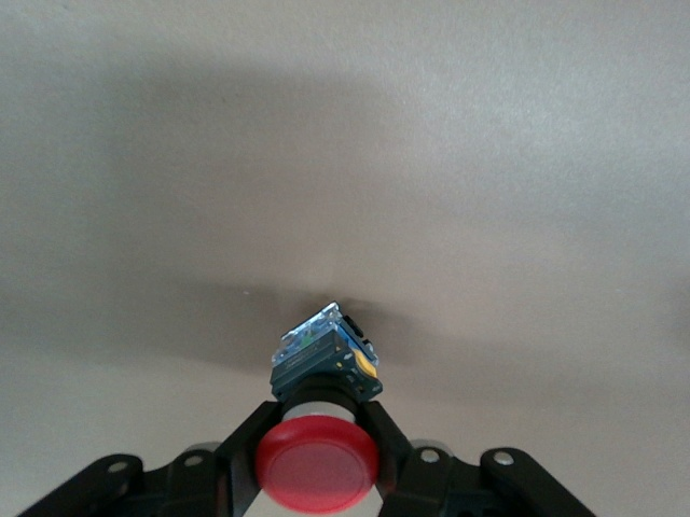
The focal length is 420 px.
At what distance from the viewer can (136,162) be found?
0.570 ft

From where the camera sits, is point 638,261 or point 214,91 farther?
point 638,261

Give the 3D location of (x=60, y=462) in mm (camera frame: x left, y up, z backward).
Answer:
(161, -111, -231)

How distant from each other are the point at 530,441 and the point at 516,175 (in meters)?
0.152

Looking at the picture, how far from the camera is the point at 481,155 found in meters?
0.176

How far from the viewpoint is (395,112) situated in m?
0.169

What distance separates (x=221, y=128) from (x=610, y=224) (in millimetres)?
176

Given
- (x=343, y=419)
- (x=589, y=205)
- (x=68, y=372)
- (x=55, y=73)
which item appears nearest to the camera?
(x=343, y=419)

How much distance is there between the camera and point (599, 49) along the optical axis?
162 mm

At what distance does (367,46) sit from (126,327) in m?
0.168

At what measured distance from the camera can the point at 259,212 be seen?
0.183 metres

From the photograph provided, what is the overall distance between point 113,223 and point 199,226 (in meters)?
0.038

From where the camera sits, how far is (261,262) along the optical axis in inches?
7.53

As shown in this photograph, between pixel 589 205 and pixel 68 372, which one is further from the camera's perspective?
pixel 68 372

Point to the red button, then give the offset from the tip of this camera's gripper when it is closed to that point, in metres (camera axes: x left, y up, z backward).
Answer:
[318,463], offset (-0.001, 0.002, 0.039)

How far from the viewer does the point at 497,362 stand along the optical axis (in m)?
0.214

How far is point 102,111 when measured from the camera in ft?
0.546

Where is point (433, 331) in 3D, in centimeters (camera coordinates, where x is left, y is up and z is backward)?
(-4.2, -3.4, -20.6)
